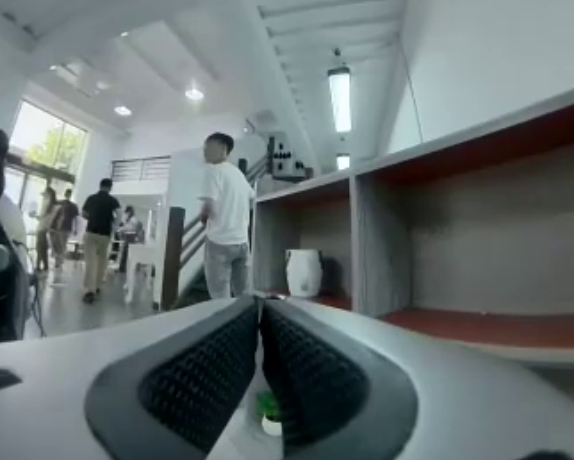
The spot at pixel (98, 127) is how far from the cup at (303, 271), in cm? 533.5 centimeters
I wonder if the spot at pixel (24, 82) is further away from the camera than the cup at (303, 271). yes
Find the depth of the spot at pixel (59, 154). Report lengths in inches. 149.8 inches
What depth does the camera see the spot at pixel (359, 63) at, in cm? 230.2 centimeters
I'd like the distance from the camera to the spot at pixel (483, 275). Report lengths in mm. 381 millimeters
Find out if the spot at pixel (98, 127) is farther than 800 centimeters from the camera no
